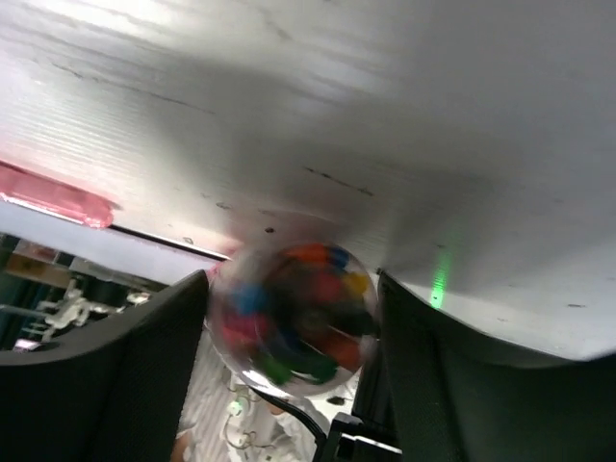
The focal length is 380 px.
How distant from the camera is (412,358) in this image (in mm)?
92

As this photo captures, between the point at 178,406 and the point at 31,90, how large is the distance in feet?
0.29

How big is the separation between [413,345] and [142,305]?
0.243 feet

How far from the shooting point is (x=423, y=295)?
6.60 inches

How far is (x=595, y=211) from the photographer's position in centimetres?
6.3

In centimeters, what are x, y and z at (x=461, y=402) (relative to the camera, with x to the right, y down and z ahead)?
(2.6, 2.8, 6.3)

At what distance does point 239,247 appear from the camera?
7.12 inches

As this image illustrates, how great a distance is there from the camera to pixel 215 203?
4.76 inches

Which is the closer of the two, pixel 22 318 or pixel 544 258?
pixel 544 258

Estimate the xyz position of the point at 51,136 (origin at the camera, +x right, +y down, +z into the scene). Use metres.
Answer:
(-0.070, -0.027, 0.101)

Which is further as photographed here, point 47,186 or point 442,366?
point 47,186

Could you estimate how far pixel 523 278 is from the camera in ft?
0.35

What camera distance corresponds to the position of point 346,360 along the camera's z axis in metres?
0.10

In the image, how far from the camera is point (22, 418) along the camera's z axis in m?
0.06

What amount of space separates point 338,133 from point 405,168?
0.01 meters

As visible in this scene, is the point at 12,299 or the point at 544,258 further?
the point at 12,299

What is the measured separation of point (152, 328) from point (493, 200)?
0.08 meters
